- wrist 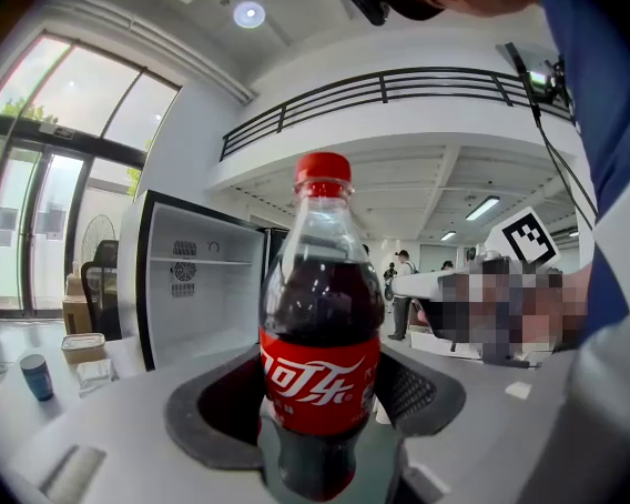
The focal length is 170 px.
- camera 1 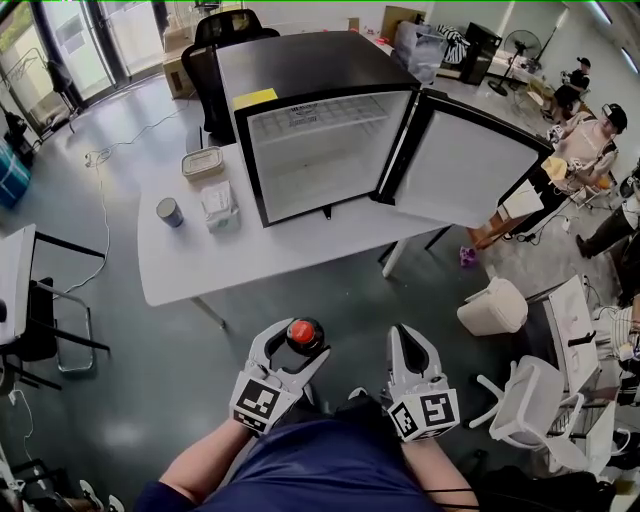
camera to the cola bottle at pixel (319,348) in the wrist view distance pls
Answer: 0.2 feet
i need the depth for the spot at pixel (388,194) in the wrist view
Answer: 10.1 feet
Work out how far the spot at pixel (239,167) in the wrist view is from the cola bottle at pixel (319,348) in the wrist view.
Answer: 10.2 feet
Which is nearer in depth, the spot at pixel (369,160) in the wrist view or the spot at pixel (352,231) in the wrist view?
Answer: The spot at pixel (352,231) in the wrist view
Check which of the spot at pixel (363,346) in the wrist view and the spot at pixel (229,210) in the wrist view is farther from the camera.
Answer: The spot at pixel (229,210) in the wrist view
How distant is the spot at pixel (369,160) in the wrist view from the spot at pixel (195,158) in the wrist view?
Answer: 10.5 feet
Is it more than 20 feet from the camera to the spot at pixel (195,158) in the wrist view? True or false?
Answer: False
